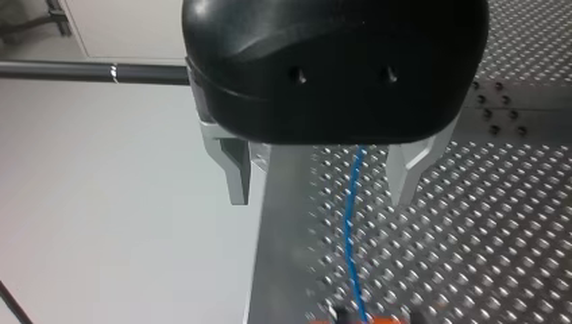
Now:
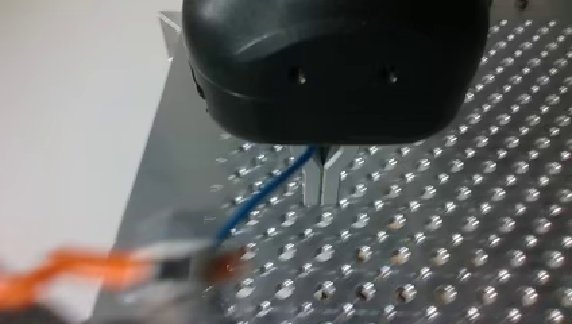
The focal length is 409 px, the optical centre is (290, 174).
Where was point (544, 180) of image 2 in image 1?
[542, 270]
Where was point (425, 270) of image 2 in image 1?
out of view
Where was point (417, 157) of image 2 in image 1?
[450, 250]
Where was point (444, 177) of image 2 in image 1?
[470, 266]
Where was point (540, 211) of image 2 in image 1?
[539, 293]
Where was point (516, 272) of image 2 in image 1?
out of view
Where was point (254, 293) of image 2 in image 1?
out of view
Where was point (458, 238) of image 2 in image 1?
[481, 311]
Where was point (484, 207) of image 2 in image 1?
[500, 289]
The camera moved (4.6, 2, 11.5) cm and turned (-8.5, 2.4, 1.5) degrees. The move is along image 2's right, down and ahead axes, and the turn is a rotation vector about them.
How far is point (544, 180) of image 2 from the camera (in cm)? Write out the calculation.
In image 1: (542, 270)
Lens distortion: small
With the camera's turn undone = (542, 270) rotated by (8.5, -2.4, -1.5) degrees = (515, 200)
Disparity in x = 515 - 544 = -29 px
Pixels from centre = 515 - 290 = 225 px
Depth = (focal length * move right - pixels from centre * move ahead) / disparity = (409 * 4.6 - 225 * 11.5) / (-29) = (1881.4 - 2587.5) / (-29) = -706.1 / (-29) = 24.3 cm
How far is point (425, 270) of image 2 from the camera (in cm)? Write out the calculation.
In image 1: out of view, so can't triangulate
Depth by eye ≈ 21.2 cm
